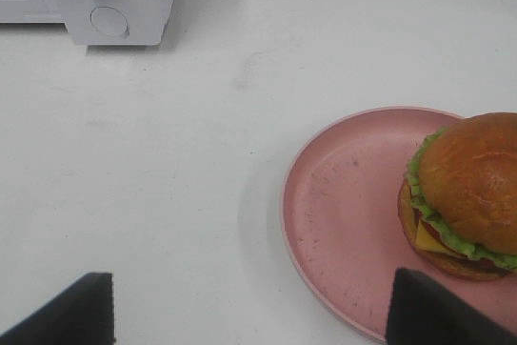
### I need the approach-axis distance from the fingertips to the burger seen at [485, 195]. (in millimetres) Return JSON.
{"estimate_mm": 160}

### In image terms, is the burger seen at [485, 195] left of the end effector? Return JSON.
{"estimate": false}

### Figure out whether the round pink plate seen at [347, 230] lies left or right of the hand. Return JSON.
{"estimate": "right"}

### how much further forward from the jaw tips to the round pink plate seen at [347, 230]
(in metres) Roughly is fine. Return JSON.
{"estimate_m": 0.24}

